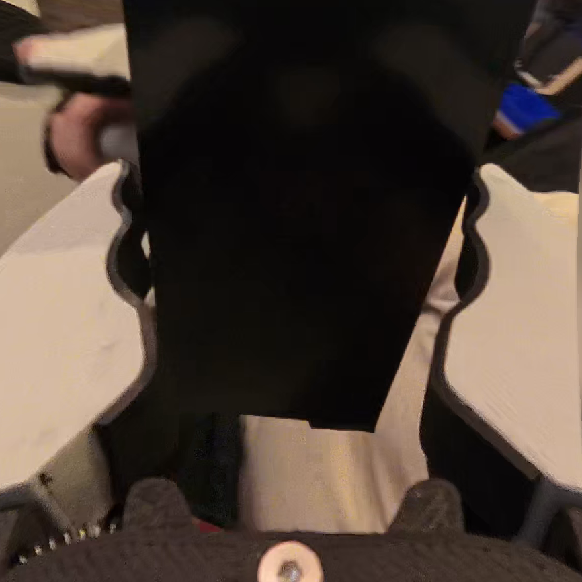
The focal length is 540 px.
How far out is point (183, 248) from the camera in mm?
134

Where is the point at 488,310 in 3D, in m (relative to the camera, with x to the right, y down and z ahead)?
(0.031, 0.002, 0.085)

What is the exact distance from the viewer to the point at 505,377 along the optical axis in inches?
2.97

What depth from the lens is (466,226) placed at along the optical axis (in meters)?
0.112

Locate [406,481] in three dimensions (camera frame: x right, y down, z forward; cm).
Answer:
(8.2, 12.4, 40.0)

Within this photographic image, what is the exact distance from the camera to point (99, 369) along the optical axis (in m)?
0.077

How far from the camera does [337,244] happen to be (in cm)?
13.0

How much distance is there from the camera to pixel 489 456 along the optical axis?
70 mm

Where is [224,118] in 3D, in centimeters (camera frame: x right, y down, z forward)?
(-1.3, -3.6, 10.6)

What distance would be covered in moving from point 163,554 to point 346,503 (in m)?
0.389

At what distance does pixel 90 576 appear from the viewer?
55 millimetres

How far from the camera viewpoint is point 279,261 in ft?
0.442

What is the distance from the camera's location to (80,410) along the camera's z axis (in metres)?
0.072
